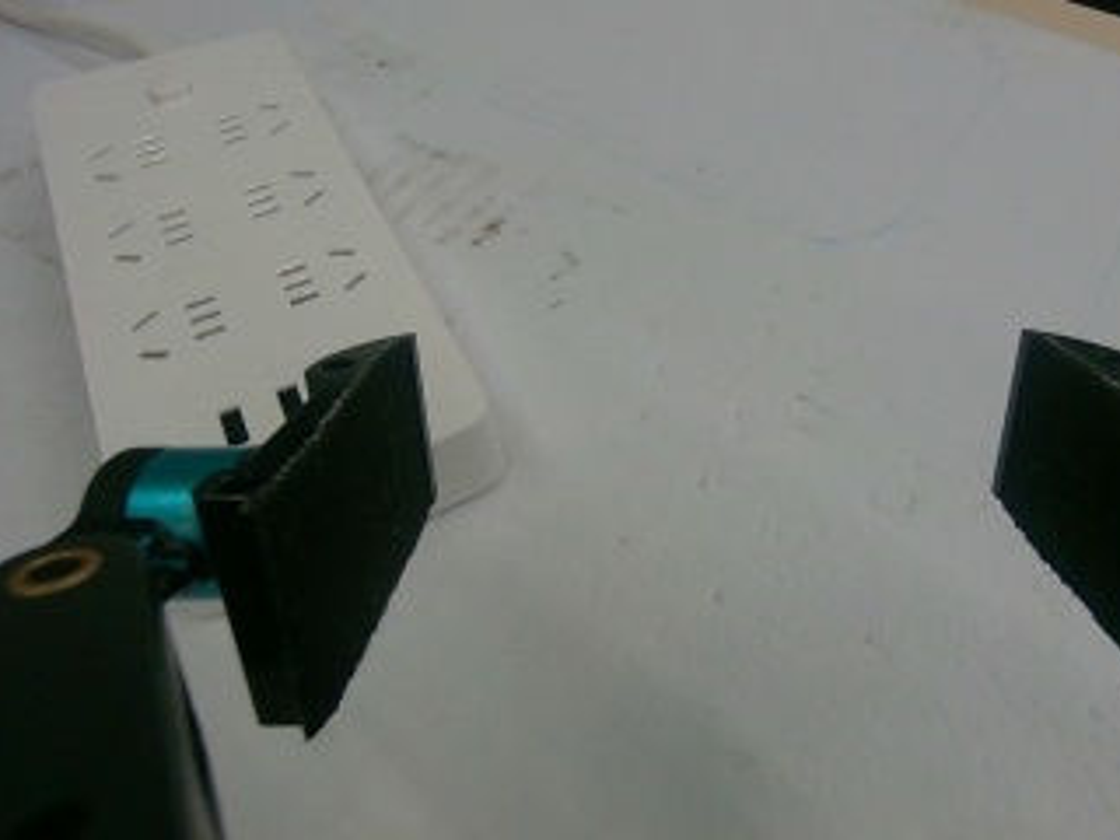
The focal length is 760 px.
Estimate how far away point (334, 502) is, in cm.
8.3
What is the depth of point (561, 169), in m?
0.291
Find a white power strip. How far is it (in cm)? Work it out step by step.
Position in the image: (239, 271)
Edge pixels: (78, 333), (405, 258)
Size in pixels = sqrt((405 - 78)^2 + (333 - 258)^2) = 335 px
Real size: about 8.7 cm
Distance from the camera = focal length * real size / size in pixels = 760 * 8.7 / 335 = 19.7 cm
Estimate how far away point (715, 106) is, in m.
0.318
